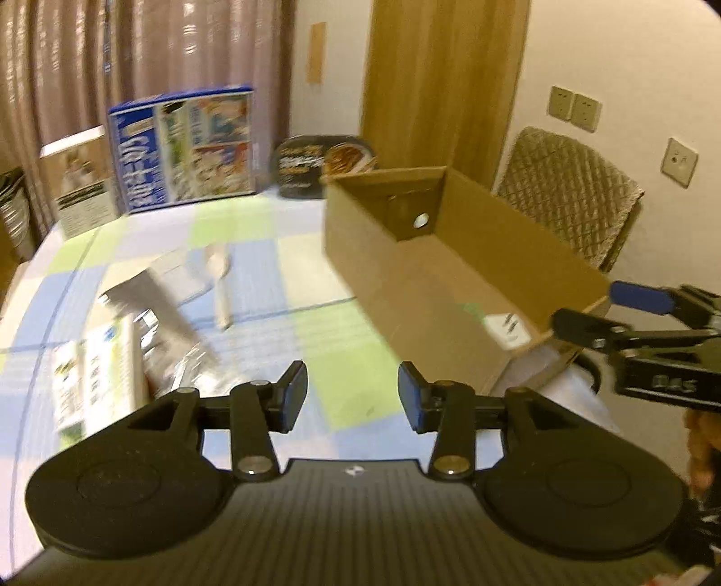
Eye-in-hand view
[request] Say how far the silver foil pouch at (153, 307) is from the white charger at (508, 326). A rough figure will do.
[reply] roughly 16 inches
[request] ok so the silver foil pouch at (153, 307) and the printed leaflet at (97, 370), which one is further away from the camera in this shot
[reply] the silver foil pouch
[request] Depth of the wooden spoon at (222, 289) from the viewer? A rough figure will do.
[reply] roughly 17 inches
